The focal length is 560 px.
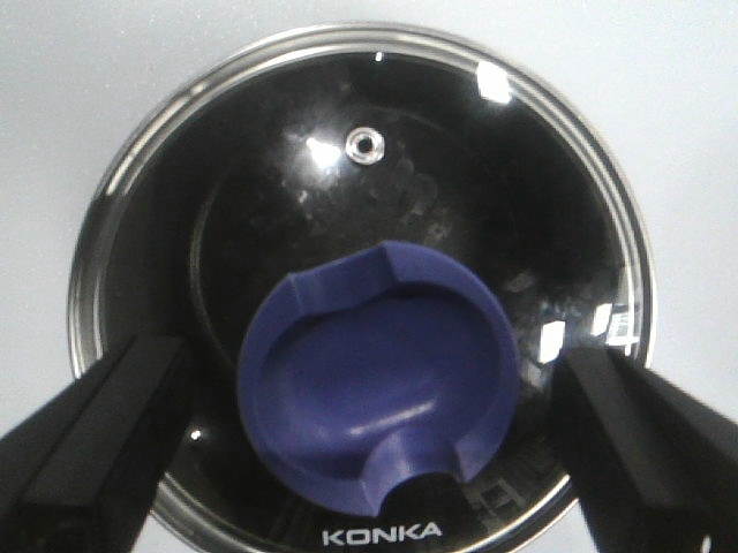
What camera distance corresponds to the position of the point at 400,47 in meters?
0.156

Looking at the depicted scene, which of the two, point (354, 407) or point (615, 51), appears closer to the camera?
point (354, 407)

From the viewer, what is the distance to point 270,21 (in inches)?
9.38

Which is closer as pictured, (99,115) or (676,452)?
(676,452)

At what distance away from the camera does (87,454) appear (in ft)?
0.246

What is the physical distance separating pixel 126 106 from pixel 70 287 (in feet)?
0.358

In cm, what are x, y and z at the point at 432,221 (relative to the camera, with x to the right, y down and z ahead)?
(2.7, -1.3, 24.7)

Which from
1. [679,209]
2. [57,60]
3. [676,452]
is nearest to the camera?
[676,452]

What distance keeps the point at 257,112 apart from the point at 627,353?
0.424 ft

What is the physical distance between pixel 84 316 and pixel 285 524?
0.086m

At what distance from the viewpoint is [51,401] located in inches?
3.35

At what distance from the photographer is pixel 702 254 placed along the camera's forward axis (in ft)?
0.851

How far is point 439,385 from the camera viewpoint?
12.5cm

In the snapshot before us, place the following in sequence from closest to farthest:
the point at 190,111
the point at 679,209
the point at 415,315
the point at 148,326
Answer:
the point at 415,315, the point at 190,111, the point at 148,326, the point at 679,209

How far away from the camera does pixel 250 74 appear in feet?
0.504

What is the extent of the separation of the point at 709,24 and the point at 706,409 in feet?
0.735

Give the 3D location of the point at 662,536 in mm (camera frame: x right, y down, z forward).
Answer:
(37, 36, 71)

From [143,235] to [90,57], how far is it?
0.102 m

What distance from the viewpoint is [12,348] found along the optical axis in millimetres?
254

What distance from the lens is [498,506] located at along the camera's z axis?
0.590 ft

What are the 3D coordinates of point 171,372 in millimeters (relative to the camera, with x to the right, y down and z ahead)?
(-33, 20, 94)

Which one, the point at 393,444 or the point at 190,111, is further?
the point at 190,111

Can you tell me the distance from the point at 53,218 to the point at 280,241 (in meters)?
0.098
